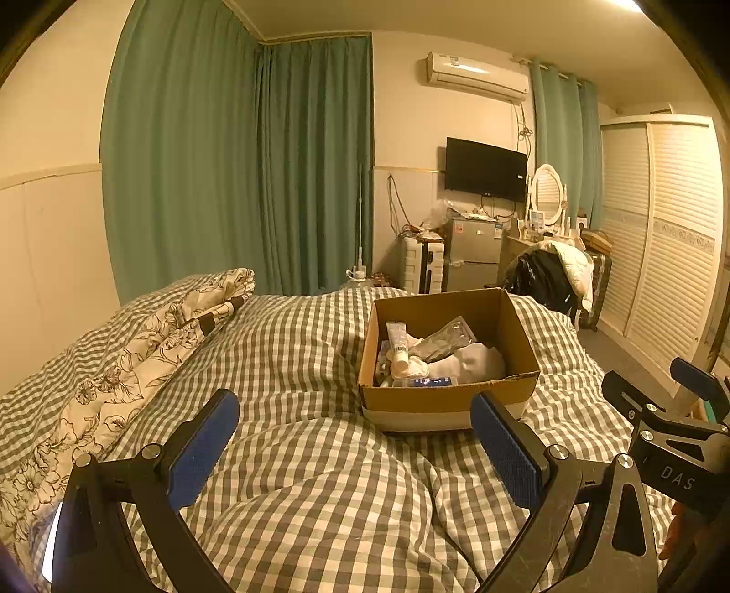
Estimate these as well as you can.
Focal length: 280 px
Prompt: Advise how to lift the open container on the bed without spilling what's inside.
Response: Support it from underneath on both sides and keep it level.

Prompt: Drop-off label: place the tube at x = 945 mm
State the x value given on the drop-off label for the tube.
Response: 945 mm

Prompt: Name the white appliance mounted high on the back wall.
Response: air conditioner

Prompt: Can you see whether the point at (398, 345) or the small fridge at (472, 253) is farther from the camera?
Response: the small fridge

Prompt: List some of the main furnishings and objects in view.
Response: bed, curtains, box, TV, wardrobe

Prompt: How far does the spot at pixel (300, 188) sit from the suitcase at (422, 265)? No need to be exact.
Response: It comes to 1.2 m.

